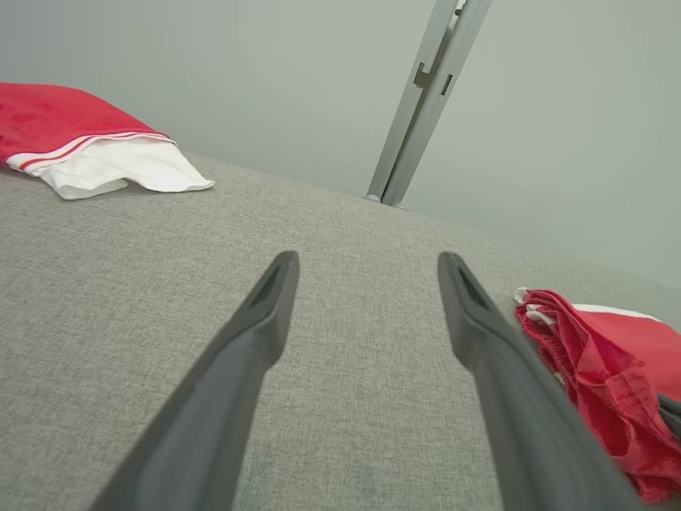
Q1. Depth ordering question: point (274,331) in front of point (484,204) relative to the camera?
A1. yep

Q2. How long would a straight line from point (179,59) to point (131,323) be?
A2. 53.5 cm

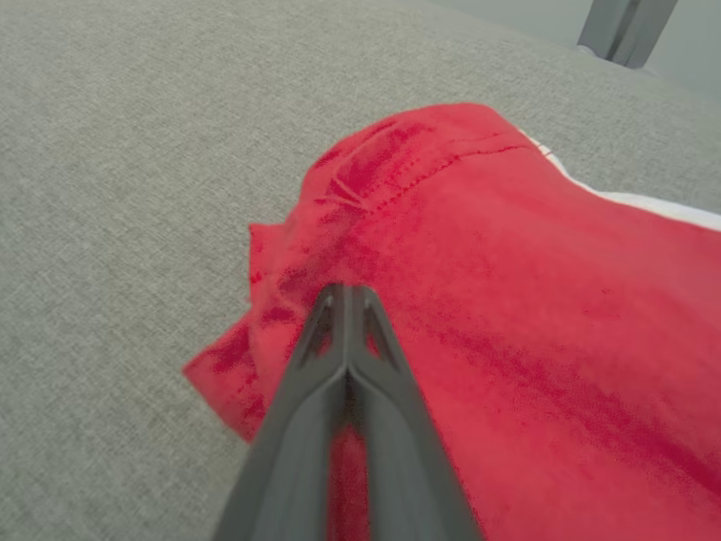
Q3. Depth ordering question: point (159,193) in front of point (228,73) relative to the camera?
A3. yep

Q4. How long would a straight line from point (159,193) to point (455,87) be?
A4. 15.2 cm

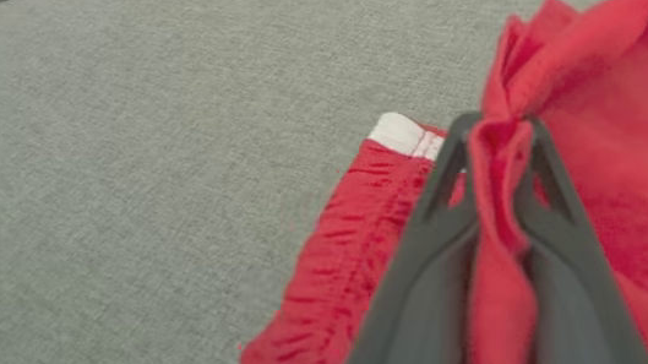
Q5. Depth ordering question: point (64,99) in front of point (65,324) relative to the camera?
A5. nope

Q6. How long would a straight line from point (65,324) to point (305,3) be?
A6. 18.2 cm

